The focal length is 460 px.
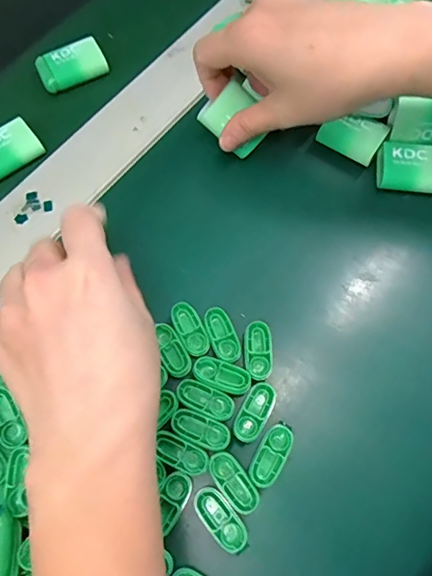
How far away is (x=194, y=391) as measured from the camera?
26.5 cm

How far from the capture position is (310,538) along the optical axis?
0.29 metres

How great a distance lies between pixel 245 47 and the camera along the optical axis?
25.3 centimetres

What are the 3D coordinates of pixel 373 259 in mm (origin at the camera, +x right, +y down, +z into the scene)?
(116, -21, 340)

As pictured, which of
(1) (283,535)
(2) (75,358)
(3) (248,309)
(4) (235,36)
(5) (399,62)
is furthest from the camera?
(3) (248,309)

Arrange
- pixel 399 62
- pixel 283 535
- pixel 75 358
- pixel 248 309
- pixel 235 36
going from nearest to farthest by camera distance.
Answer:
pixel 75 358
pixel 399 62
pixel 235 36
pixel 283 535
pixel 248 309

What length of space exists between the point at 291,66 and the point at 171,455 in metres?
0.22

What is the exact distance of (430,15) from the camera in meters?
0.23

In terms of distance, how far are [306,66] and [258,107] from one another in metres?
0.04

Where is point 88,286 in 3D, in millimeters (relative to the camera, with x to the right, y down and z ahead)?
(-56, -1, 202)

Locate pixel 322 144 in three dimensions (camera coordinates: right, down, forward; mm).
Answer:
(75, -101, 327)

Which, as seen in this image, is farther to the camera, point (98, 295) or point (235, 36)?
point (235, 36)

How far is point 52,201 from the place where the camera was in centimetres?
31.9

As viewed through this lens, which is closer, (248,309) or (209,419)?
(209,419)

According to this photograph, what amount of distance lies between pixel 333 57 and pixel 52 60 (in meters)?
0.23

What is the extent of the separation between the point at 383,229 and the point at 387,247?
14 mm

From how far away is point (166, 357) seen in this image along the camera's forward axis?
0.27m

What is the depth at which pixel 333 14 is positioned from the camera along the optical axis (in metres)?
0.24

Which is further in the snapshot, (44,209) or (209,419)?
(44,209)

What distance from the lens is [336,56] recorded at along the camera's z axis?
0.24 m

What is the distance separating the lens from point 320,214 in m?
0.34

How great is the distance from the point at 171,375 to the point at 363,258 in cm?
17.0

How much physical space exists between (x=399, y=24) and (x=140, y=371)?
8.18 inches
